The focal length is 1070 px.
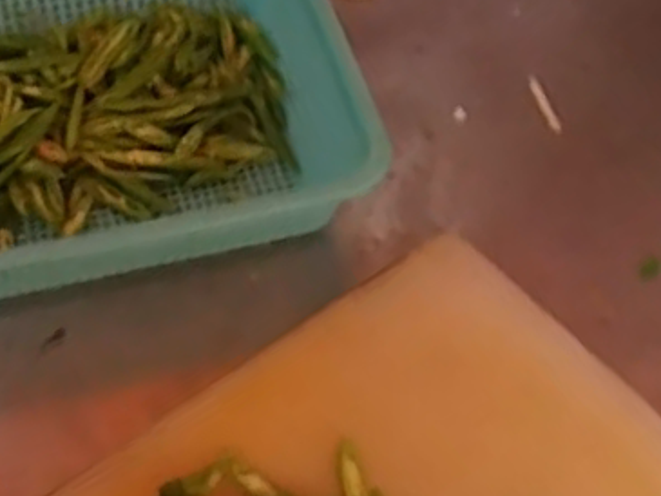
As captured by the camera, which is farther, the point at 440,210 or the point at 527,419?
the point at 440,210

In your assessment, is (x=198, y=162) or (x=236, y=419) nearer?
(x=236, y=419)

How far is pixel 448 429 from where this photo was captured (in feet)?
1.822

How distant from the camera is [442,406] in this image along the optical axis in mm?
561

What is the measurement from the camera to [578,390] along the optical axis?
580mm

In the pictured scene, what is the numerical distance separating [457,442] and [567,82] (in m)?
0.292

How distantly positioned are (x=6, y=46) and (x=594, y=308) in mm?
393

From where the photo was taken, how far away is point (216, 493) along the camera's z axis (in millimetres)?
526

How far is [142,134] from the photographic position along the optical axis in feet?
2.134

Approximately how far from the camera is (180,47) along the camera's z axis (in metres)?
0.697

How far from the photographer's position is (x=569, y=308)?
2.081 ft

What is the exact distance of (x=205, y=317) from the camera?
630 millimetres

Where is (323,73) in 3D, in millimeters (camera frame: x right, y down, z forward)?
(-4, -104, 635)

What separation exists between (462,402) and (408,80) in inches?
9.67

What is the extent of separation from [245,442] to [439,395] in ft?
0.332

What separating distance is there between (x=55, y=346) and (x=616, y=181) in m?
0.353

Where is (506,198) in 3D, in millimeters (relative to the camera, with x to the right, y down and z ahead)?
(104, -31, 671)

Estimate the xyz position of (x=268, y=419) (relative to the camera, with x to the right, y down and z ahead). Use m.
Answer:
(-0.032, 0.087, 0.551)

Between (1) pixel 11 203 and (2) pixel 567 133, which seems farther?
(2) pixel 567 133

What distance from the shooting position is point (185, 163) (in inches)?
25.57

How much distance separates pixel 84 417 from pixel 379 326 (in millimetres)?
172

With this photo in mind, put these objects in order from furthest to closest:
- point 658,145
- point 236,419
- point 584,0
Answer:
point 584,0, point 658,145, point 236,419

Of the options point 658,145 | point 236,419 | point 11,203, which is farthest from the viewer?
point 658,145
